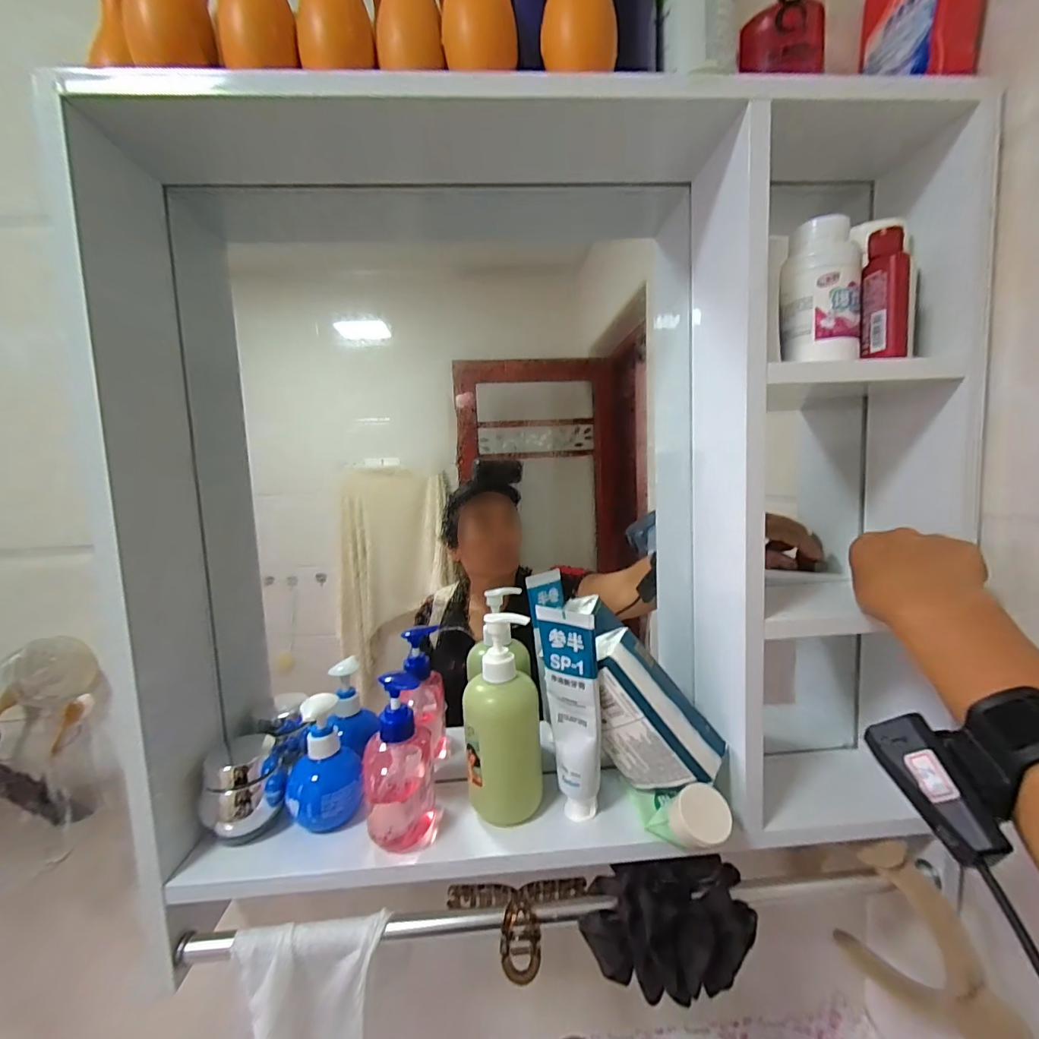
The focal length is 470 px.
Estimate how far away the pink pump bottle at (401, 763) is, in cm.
41.3
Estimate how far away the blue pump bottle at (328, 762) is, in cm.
43.6
